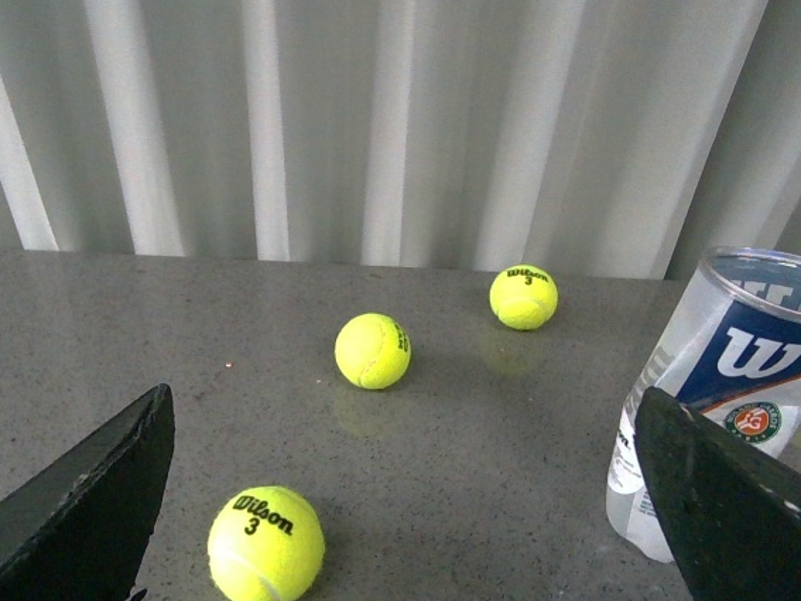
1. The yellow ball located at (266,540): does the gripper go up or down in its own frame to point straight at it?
It's down in the gripper's frame.
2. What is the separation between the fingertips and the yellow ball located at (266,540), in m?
About 0.248m straight-line.
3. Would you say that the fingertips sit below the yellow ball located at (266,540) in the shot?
No.
